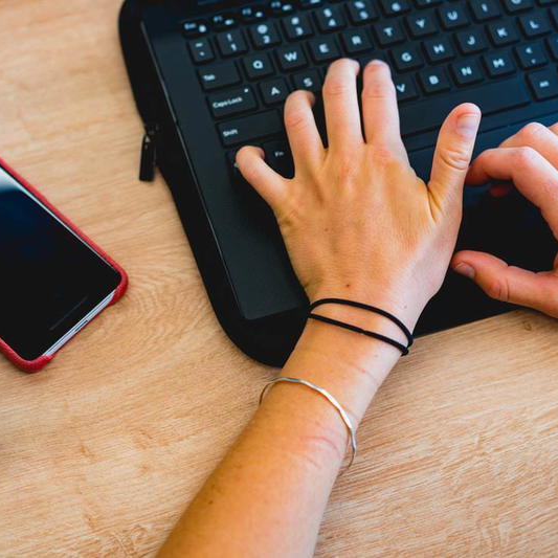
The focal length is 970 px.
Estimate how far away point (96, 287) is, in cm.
52.5
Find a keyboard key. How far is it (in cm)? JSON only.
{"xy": [453, 98], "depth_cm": 54.7}
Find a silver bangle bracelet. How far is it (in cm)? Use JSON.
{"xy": [329, 399], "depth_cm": 49.2}
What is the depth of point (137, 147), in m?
0.56
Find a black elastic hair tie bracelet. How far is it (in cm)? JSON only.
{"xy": [361, 329], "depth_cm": 50.2}
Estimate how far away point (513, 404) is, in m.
0.52
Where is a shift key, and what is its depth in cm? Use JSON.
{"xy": [249, 128], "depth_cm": 53.8}
